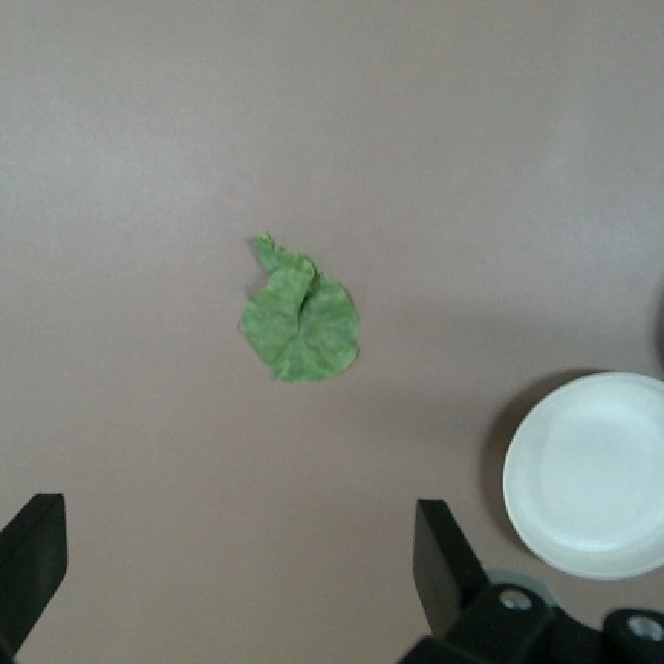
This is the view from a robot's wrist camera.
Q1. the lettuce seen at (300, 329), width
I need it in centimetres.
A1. Around 10.4 centimetres, I'd say.

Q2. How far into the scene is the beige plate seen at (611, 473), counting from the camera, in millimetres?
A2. Its depth is about 566 millimetres.

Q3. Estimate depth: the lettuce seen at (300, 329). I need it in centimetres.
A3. Looks like 56.5 centimetres.

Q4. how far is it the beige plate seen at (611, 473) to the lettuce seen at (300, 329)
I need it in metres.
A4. Estimated: 0.329 metres.

